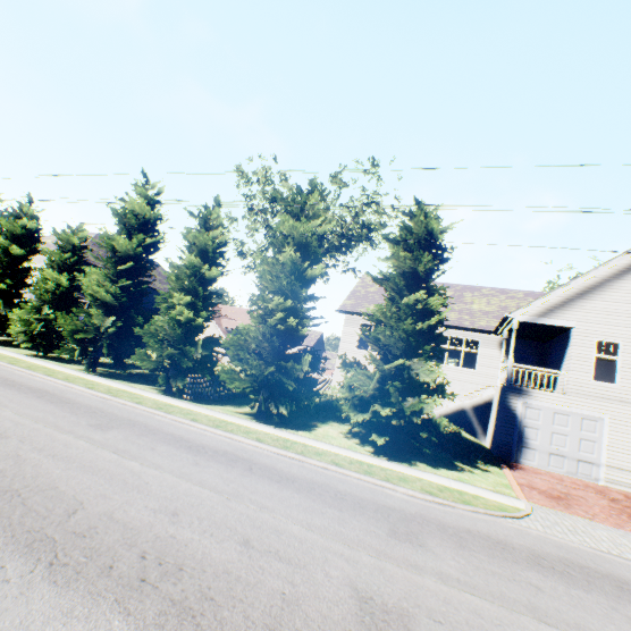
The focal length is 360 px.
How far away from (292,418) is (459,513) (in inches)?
364

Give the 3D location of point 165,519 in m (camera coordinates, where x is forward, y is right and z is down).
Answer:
(5.32, -2.26, 3.04)

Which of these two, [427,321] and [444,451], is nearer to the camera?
[427,321]

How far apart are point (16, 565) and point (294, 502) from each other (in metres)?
4.66

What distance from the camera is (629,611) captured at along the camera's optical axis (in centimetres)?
586

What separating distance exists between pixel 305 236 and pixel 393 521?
12.3 metres

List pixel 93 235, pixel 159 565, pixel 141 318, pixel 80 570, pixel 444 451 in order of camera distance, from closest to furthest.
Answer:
pixel 80 570, pixel 159 565, pixel 444 451, pixel 141 318, pixel 93 235

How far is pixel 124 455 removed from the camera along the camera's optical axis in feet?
25.2

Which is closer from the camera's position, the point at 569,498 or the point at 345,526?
the point at 345,526

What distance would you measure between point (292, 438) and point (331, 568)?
8404 mm

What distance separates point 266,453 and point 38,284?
67.5 ft

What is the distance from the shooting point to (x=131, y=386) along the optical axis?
17.5 m

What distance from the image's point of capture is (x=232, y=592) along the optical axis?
4021mm

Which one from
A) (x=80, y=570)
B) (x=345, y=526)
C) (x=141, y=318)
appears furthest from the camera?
(x=141, y=318)

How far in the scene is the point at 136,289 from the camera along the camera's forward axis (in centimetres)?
2036

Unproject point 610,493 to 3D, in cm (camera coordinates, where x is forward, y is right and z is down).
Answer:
(1502, 1172, 710)

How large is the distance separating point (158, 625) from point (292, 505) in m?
3.96

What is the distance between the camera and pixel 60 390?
519 inches

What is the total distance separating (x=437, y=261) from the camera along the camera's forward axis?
48.1 feet

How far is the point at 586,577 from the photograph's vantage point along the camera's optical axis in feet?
22.4

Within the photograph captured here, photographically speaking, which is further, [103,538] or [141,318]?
[141,318]

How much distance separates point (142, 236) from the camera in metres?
20.5

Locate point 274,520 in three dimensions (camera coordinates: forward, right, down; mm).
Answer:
(6168, -724, 3497)
